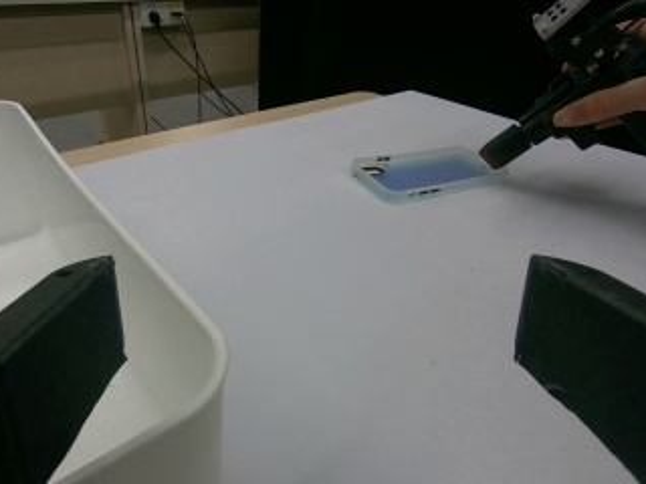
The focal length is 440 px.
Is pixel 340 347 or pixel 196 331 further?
pixel 340 347

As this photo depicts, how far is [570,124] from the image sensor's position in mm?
358

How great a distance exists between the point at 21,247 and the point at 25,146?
0.234ft

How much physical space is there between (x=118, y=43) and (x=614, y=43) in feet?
4.913

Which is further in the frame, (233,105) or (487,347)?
(233,105)

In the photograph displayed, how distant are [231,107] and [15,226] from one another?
1.709 meters

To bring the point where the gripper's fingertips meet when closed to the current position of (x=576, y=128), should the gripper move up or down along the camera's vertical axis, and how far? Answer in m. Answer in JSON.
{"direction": "up", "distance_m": 0.098}

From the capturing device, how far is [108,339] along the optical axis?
0.084 m

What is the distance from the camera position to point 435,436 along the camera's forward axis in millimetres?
208

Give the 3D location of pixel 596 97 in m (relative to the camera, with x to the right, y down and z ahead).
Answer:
(0.205, -0.109, 0.346)

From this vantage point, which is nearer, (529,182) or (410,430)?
(410,430)

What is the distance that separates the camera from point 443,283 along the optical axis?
0.305 meters

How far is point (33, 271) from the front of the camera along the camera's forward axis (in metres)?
0.261

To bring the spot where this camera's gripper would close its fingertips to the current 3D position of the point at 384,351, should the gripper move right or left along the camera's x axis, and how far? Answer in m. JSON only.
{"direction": "right", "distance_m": 0.035}

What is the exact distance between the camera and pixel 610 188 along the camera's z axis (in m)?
0.461

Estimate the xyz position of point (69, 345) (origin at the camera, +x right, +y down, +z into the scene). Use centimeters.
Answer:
(-4.2, 1.7, 7.0)

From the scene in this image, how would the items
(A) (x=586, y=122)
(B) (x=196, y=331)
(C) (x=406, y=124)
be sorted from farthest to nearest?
(C) (x=406, y=124) > (A) (x=586, y=122) > (B) (x=196, y=331)

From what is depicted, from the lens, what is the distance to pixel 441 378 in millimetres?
237

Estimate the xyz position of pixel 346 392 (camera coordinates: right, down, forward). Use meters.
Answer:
(0.011, 0.076, 0.222)

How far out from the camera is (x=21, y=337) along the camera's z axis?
0.058m

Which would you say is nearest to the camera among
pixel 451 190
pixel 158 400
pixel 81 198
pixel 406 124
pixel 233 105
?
pixel 81 198

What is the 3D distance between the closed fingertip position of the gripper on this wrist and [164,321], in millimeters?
64

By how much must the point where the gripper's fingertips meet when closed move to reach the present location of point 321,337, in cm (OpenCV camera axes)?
(0.0, 4.8, 13.8)

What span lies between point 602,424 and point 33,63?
1.617m

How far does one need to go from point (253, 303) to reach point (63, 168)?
132 mm

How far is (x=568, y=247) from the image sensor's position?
1.180ft

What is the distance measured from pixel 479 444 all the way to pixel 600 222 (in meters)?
0.276
